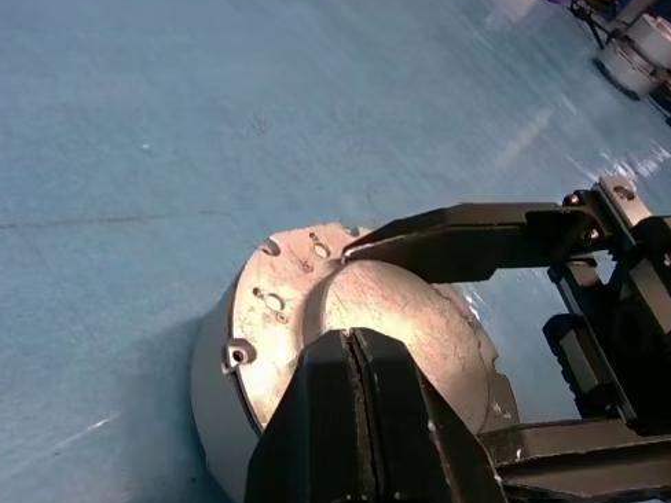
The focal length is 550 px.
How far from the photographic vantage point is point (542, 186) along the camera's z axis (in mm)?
403

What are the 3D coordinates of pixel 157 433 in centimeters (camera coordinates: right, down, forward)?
(-5.0, 5.1, 14.6)

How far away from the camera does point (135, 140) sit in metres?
0.21

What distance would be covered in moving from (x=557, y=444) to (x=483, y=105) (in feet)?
1.18

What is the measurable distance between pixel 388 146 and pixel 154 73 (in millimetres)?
137

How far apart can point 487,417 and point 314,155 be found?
6.53 inches

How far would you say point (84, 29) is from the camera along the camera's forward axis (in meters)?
0.24

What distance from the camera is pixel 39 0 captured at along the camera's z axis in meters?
0.23

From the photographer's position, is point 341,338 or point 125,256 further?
point 125,256

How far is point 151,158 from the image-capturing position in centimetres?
21.0

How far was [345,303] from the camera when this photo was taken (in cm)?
14.3

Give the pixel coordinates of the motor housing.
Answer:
[216,399]

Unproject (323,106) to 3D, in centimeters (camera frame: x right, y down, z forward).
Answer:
(-0.7, -8.2, 30.9)

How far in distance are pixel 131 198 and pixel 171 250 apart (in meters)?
0.03

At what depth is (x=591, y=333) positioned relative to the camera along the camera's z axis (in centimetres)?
16.9

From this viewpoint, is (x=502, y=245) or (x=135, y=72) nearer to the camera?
(x=502, y=245)

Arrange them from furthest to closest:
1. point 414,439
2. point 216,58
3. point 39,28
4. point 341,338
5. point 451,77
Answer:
point 451,77 → point 216,58 → point 39,28 → point 341,338 → point 414,439

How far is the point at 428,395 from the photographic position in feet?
0.25
